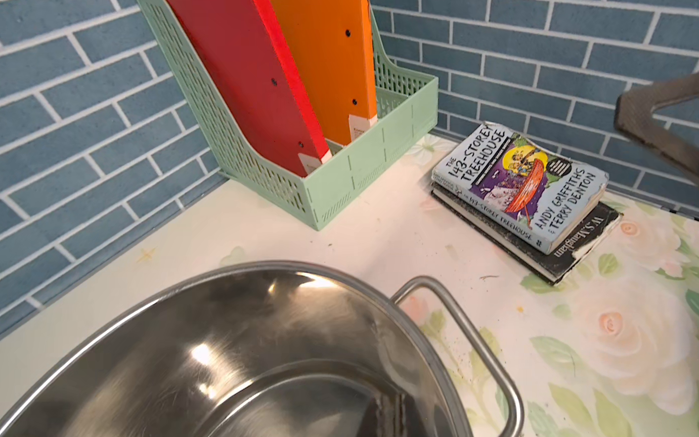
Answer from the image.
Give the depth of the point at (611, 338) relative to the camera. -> Looks like 33.5 centimetres.
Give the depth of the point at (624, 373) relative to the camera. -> Looks like 31.2 centimetres.
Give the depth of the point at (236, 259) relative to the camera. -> Looks like 50.1 centimetres.
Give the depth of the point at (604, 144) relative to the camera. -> Looks like 48.5 centimetres.
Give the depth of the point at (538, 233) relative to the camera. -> Looks like 38.6 centimetres.
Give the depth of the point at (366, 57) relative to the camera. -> Looks like 44.8 centimetres.
